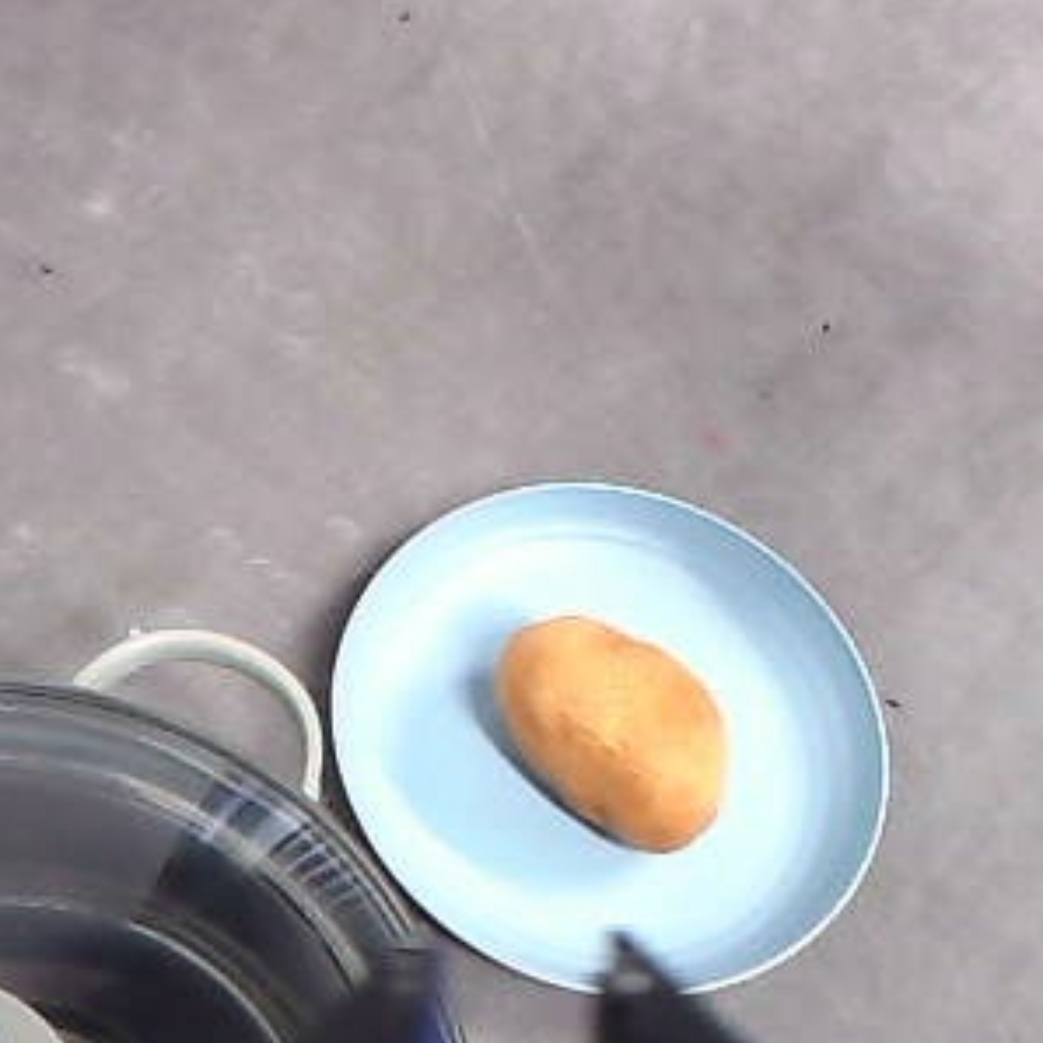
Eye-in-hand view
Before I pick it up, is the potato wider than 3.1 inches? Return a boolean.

false

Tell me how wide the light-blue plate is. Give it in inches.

7.7

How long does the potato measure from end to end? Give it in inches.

3.6

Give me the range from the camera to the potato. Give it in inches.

20.6

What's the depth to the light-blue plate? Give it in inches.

21.3

